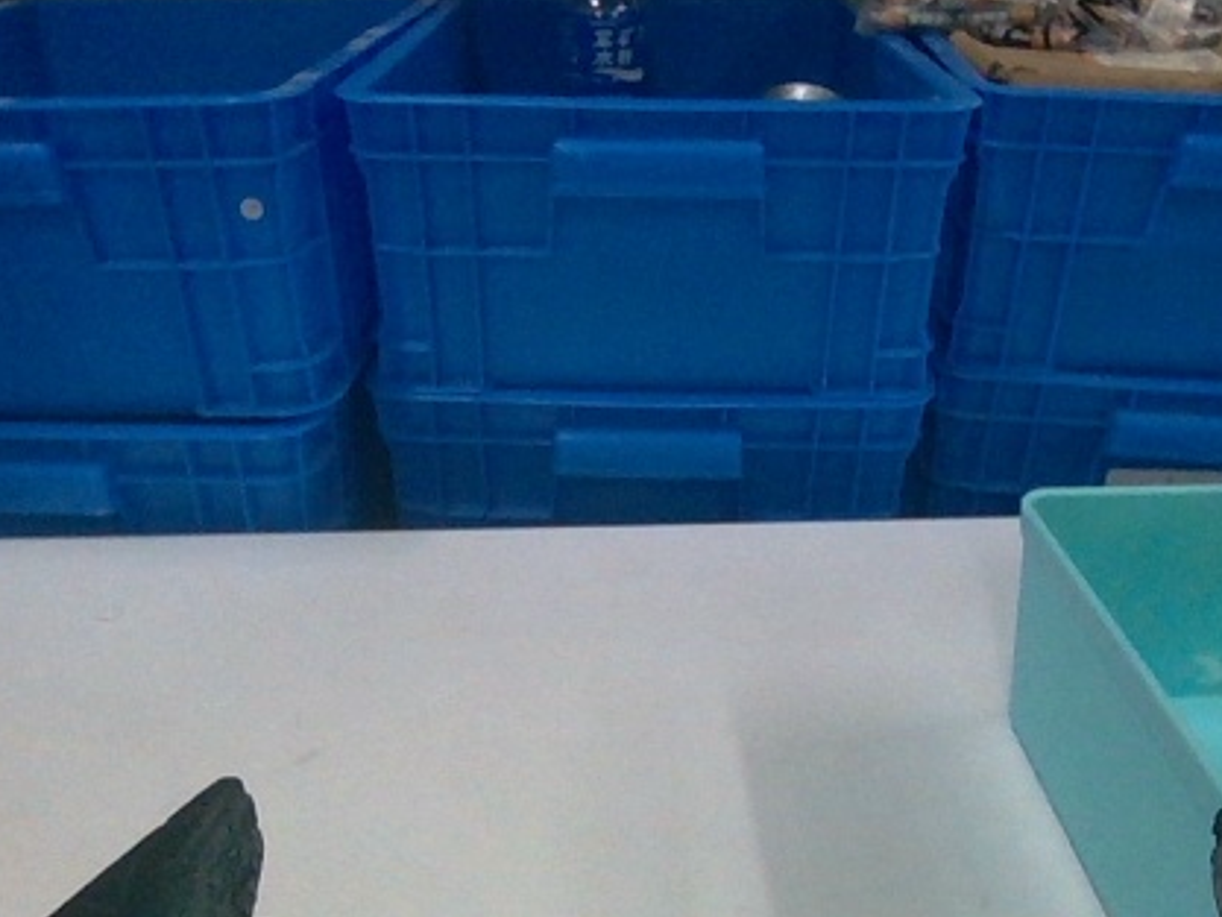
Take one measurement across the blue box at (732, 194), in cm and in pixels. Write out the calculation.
Real size ≈ 29.1 cm
Edge pixels: (370, 194), (945, 194)
Size in pixels = 945 - 370 = 575 px
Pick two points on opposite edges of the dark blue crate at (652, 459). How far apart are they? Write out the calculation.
Real size ≈ 29.1 cm
Edge pixels: (393, 456), (903, 462)
Size in pixels = sqrt((903 - 393)^2 + (462 - 456)^2) = 510 px
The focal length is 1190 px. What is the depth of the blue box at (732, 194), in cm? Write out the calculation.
Distance from the camera = focal length * real size / size in pixels = 1190 * 29.1 / 575 = 60.2 cm
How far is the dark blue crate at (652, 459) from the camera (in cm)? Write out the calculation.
Distance from the camera = focal length * real size / size in pixels = 1190 * 29.1 / 510 = 67.9 cm
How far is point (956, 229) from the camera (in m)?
0.670
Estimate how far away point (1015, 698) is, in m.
0.485
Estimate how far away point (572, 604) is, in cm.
56.9
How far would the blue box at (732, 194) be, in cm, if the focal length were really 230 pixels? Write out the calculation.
Distance from the camera = focal length * real size / size in pixels = 230 * 29.1 / 575 = 11.6 cm
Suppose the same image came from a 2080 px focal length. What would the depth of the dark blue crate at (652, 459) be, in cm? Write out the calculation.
Distance from the camera = focal length * real size / size in pixels = 2080 * 29.1 / 510 = 118.7 cm
